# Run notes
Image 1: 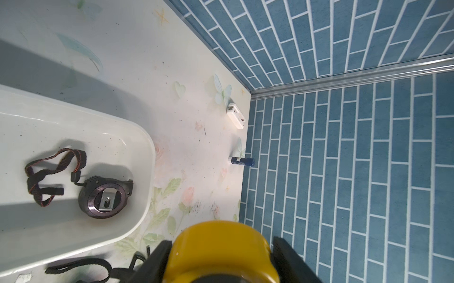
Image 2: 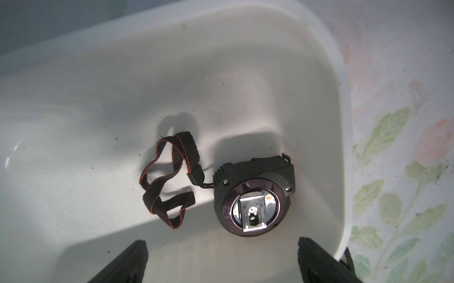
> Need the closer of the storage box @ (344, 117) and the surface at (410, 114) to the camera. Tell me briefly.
The storage box @ (344, 117), by the look of it.
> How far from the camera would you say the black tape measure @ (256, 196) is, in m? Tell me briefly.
About 0.116 meters.
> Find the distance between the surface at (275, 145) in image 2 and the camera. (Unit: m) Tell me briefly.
Estimated at 0.143 meters.
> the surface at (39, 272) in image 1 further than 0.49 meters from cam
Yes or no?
no
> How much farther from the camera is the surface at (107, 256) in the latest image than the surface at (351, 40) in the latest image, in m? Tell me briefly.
The surface at (107, 256) in the latest image sits 0.029 meters further back.
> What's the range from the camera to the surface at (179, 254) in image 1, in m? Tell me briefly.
That's 0.072 meters.
